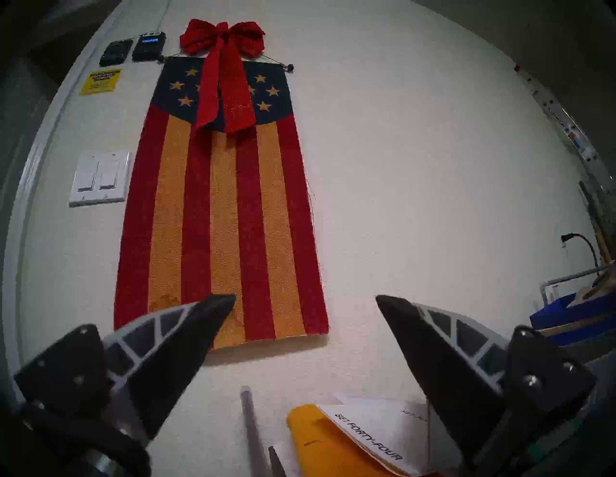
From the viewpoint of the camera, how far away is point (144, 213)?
0.381m

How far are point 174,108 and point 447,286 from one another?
29.52 inches

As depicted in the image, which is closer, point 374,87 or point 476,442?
point 476,442

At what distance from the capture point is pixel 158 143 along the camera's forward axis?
0.439 m

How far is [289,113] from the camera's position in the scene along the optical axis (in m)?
0.565

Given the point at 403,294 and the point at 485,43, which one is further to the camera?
the point at 485,43

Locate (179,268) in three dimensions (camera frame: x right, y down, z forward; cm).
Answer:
(-21.0, 5.2, 37.5)

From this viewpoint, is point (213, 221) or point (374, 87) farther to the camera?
point (374, 87)

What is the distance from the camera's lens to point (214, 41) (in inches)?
22.68

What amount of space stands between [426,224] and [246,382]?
52.1 cm

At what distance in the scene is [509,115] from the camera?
103.5 centimetres

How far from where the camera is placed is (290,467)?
8.42 inches

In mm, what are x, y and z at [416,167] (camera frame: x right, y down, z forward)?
(307, -195, 633)

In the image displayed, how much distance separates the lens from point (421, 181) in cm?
61.9

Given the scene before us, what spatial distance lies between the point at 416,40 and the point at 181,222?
1390 mm

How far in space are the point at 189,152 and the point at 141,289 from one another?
0.282m

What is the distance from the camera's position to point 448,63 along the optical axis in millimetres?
1015
